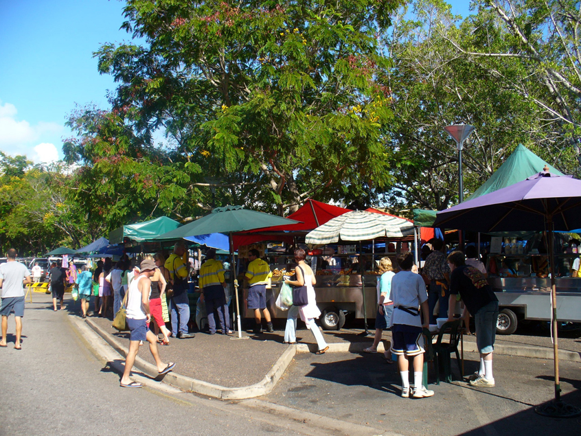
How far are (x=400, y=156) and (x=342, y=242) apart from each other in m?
9.78

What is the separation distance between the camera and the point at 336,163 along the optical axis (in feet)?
50.1

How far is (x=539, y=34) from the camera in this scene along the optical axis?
16609mm

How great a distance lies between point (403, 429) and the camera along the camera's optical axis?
480 centimetres

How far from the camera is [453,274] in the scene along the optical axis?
6.26m

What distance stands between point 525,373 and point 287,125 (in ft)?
31.7

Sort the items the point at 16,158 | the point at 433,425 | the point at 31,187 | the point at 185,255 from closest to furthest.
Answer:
the point at 433,425, the point at 185,255, the point at 31,187, the point at 16,158

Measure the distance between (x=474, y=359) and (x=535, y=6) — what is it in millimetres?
13959

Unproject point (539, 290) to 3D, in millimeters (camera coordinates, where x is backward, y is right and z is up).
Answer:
(-9156, 4796, -1389)

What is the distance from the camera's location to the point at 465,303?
20.3 feet

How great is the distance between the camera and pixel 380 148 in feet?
51.8

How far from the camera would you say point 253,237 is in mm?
14570

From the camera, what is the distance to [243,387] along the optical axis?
614 cm

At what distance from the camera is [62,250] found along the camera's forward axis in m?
25.3

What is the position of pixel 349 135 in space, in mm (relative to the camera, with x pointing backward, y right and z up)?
(-14797, 1828, 2566)

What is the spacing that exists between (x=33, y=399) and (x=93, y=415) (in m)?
1.27

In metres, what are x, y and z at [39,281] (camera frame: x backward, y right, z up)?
(-33.03, -17.44, -4.39)

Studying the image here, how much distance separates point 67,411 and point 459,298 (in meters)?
7.17

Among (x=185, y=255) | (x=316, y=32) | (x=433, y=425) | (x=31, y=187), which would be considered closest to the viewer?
(x=433, y=425)

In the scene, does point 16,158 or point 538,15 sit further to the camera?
point 16,158

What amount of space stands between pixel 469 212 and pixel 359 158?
314 inches

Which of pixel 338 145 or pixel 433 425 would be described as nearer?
pixel 433 425

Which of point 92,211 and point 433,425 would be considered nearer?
point 433,425
